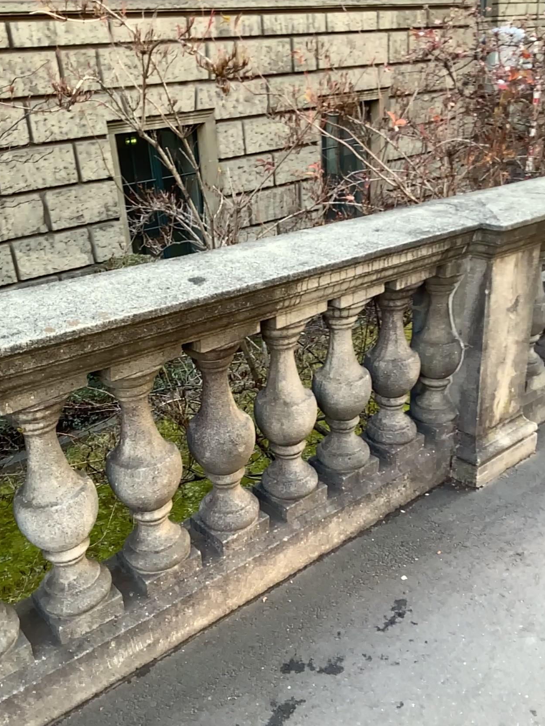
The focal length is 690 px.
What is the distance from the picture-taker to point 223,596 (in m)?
2.07

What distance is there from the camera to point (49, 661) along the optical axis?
1.73 m

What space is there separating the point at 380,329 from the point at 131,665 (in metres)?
1.32

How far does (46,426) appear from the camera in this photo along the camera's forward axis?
164 cm

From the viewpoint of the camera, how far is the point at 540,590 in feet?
7.05

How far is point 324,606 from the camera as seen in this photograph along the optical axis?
2.11 meters

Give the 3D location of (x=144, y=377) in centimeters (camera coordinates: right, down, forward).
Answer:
(-32, 4, 172)

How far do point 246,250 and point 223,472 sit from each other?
64cm

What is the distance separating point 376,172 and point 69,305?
1.79 m

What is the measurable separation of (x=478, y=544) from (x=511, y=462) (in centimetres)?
54

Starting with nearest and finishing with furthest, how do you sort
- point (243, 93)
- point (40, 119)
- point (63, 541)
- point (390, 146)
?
point (63, 541), point (40, 119), point (243, 93), point (390, 146)

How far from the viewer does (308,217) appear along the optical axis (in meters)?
2.85

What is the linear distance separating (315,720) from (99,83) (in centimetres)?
196

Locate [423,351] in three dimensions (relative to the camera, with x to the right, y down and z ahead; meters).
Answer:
(0.57, -0.04, 2.59)

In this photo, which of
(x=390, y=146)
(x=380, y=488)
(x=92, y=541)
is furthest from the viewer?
(x=390, y=146)

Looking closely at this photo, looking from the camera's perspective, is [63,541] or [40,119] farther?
[40,119]

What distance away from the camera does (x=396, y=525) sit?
2492mm

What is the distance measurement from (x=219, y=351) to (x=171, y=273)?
11.7 inches

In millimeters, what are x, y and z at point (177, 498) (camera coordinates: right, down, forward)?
(-346, 496, 2517)

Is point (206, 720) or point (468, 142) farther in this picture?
point (468, 142)

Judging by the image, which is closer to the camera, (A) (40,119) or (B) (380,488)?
(A) (40,119)

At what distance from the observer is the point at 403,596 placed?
7.02 feet

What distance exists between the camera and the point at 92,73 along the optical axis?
2173 millimetres
